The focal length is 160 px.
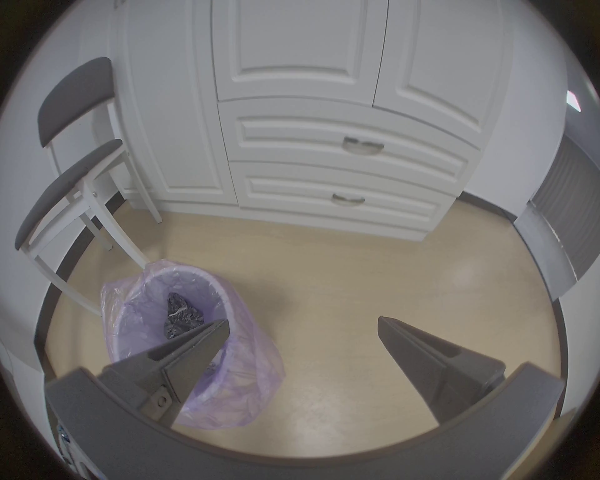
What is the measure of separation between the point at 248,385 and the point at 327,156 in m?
0.514

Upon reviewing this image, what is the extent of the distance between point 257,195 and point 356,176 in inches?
13.30

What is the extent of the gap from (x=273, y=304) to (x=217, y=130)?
21.06 inches

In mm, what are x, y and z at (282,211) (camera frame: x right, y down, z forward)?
(-69, -110, 613)

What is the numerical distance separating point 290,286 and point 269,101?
51.6 cm

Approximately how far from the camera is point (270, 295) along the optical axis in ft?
1.529

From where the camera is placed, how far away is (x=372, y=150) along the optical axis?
1.258 ft

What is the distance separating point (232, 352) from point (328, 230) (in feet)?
1.818

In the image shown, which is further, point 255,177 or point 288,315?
point 255,177

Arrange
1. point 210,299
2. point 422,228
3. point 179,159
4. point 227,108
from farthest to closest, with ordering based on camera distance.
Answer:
point 422,228, point 179,159, point 227,108, point 210,299

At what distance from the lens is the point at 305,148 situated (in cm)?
41.2

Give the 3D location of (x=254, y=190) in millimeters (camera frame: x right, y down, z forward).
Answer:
(-158, -175, 541)

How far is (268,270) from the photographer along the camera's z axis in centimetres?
52.2

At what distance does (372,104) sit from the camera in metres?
0.298

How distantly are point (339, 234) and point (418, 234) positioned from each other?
1.141ft

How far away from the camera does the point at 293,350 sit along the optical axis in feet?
1.207

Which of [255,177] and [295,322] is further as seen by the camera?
[255,177]

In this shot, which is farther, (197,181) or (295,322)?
(197,181)

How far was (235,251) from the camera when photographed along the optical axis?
1.846 ft

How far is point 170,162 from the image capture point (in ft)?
1.529

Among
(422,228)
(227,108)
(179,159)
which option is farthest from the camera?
(422,228)

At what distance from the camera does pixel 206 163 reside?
0.471m

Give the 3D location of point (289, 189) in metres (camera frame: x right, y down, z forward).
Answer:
(-0.035, -0.170, 0.522)
